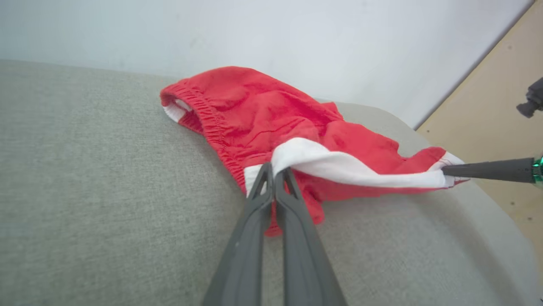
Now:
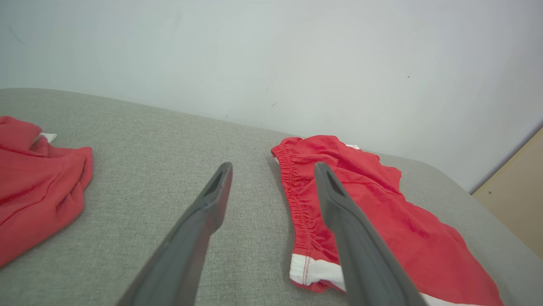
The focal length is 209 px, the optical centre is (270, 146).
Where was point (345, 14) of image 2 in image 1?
out of view
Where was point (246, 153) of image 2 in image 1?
[130, 125]
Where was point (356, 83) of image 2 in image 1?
[302, 12]
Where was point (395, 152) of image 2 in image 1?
[345, 98]
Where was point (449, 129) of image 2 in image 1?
[397, 68]
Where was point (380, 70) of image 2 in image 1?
out of view
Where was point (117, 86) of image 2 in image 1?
out of view
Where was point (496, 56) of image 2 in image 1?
out of view
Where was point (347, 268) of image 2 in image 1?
on the gripper
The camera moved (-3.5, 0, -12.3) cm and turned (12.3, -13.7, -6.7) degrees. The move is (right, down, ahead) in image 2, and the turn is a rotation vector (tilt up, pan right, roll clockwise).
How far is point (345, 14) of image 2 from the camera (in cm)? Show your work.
In image 1: out of view, so can't triangulate
Depth by eye ~ 49.5 cm
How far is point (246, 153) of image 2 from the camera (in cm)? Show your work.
In image 1: (130, 125)
Lens distortion: small
With the camera's turn undone = (130, 125) rotated by (-12.3, 13.7, 6.7) degrees = (194, 158)
Shift in x = 194 - 246 = -52 px
Pixels from centre = 194 - 270 = -76 px
Depth = (focal length * move right - pixels from centre * move ahead) / shift = (209 * (-3.5) - (-76) * (-12.3)) / (-52) = (-731.5 - 934.8) / (-52) = -1666.3 / (-52) = 32.0 cm
